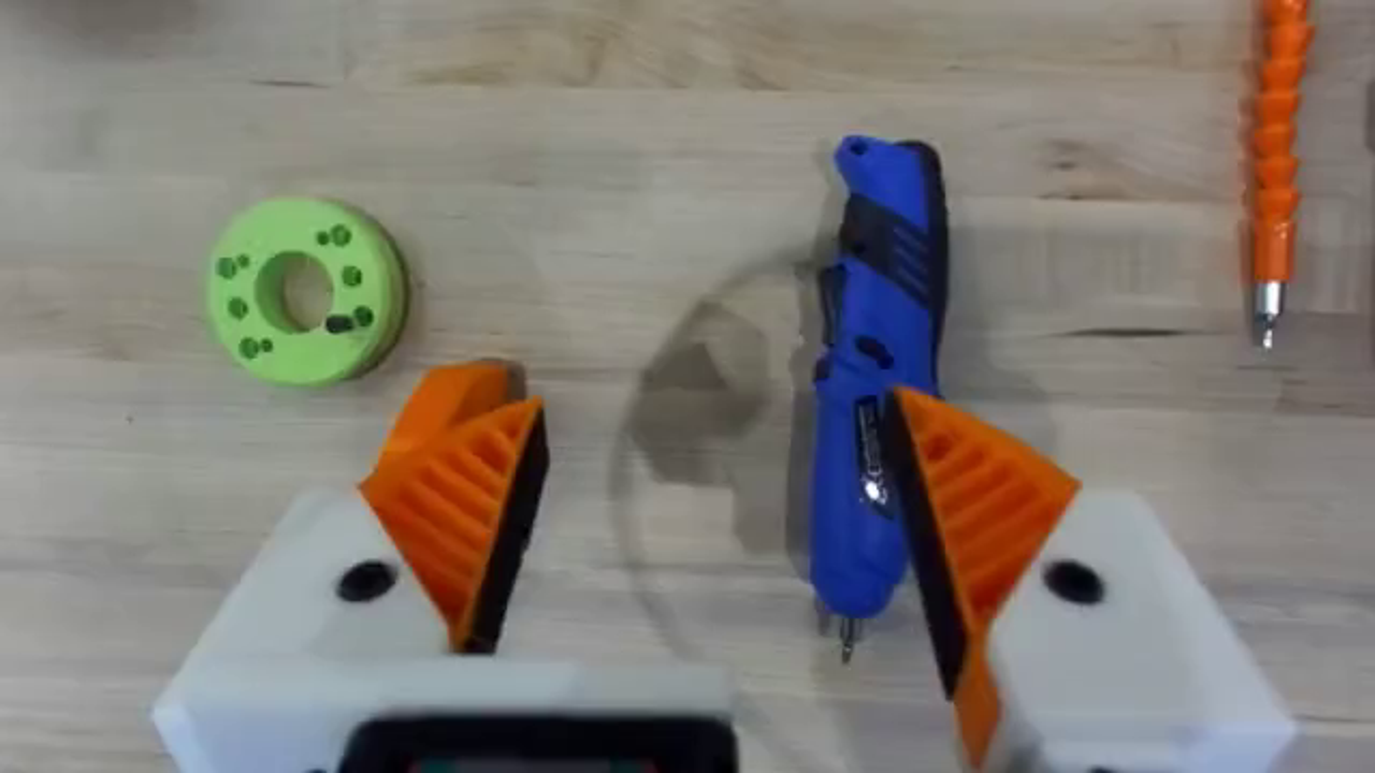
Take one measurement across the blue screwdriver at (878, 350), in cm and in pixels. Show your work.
True size ≈ 20.2 cm
Opposite edges: (862, 620), (892, 142)
Size in the image = √((892 − 862)² + (620 − 142)²) = 479 px
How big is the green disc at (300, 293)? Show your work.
True size ≈ 9.2 cm
Opposite edges: (207, 293), (404, 293)
Size in the image = 404 − 207 = 197 px
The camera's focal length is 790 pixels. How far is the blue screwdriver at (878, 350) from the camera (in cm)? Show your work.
Distance from the camera = focal length × true size / size in the image = 790 × 20.2 / 479 = 33.3 cm
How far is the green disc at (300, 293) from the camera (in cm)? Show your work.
Distance from the camera = focal length × true size / size in the image = 790 × 9.2 / 197 = 36.9 cm
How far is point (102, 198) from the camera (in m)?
0.389
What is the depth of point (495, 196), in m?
0.374
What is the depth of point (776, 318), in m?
0.368
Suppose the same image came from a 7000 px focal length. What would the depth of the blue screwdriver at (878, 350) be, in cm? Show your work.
Distance from the camera = focal length × true size / size in the image = 7000 × 20.2 / 479 = 295.2 cm
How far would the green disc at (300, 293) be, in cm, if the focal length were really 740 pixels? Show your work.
Distance from the camera = focal length × true size / size in the image = 740 × 9.2 / 197 = 34.6 cm
